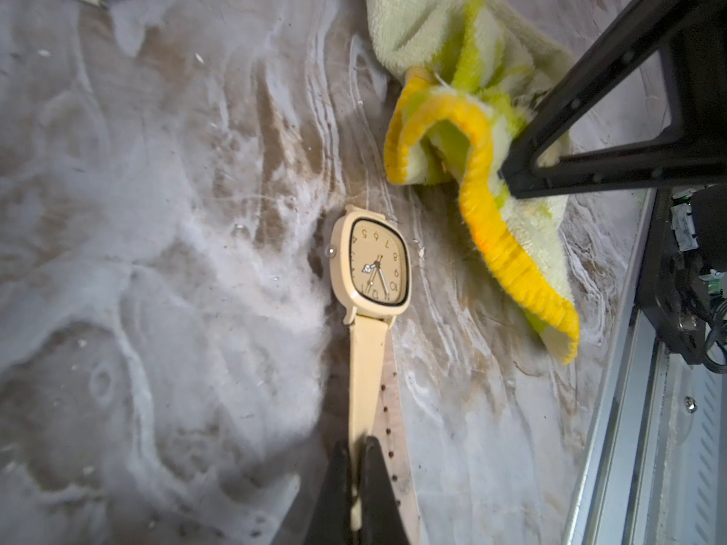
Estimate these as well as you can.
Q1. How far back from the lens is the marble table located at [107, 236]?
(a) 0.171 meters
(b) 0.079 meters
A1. b

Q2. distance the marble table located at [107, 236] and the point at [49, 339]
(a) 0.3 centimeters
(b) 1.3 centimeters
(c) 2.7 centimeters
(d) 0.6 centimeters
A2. c

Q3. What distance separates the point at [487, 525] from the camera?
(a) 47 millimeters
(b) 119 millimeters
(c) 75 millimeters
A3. b

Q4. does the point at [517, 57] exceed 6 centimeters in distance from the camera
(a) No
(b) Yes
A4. b

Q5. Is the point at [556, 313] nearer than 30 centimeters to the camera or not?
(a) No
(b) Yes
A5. b

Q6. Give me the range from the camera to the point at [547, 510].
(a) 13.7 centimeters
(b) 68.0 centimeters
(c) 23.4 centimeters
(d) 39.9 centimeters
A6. a

